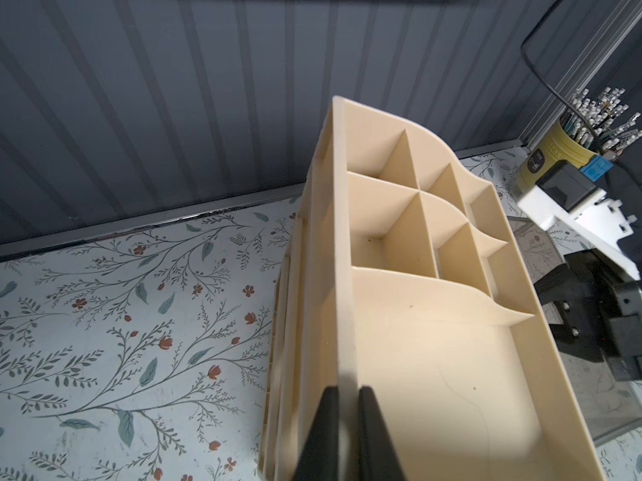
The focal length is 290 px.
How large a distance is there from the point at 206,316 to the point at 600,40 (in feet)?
2.873

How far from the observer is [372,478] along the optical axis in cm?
6.0

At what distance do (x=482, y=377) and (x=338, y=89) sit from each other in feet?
1.365

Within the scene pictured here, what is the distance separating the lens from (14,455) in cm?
32.5

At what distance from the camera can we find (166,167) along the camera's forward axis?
45.7cm

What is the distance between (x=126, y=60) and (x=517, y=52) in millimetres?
621

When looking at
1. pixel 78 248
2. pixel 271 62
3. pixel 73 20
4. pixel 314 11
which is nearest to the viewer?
pixel 73 20

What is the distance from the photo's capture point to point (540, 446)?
0.152m

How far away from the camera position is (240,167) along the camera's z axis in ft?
1.647

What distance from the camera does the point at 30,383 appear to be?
1.176 ft

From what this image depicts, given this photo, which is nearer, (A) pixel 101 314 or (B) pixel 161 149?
(A) pixel 101 314

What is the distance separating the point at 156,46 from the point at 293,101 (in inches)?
6.91

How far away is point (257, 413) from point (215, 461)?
0.188ft

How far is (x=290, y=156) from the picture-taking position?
20.46 inches

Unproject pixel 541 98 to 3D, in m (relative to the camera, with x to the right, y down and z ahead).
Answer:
(0.524, -0.317, 0.631)

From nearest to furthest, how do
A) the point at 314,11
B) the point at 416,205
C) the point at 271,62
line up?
the point at 416,205 → the point at 314,11 → the point at 271,62

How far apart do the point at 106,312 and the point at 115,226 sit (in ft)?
0.450

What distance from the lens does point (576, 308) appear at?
200mm

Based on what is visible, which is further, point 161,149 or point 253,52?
point 161,149

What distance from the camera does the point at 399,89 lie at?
1.584 ft

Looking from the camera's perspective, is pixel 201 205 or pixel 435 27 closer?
pixel 435 27

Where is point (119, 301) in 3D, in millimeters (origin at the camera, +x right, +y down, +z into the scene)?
(-267, 77, 412)

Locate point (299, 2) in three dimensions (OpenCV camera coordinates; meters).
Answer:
(-0.024, -0.264, 0.341)
